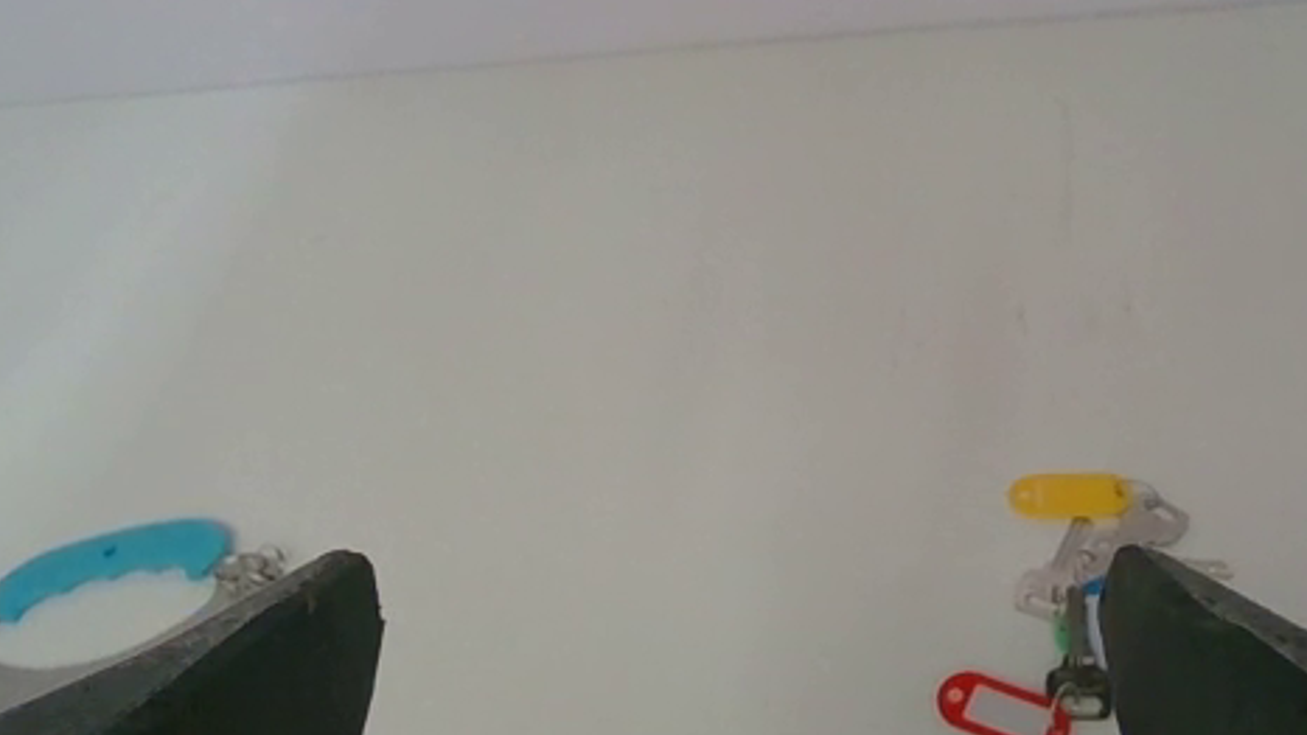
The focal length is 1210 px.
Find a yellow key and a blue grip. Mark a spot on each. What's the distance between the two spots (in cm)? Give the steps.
Yellow key: pixel (1058, 492), depth ≈ 49.6 cm
Blue grip: pixel (183, 542), depth ≈ 55.7 cm
Difference across the image ≈ 39.0 cm
Depth difference = 55.7 − 49.6 = 6.1 cm
Total distance = √(difference across the image² + depth difference²) = √(39.0² + 6.1²) = 39.5 cm
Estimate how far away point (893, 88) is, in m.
0.70
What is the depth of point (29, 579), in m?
0.56
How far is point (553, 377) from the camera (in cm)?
59.3
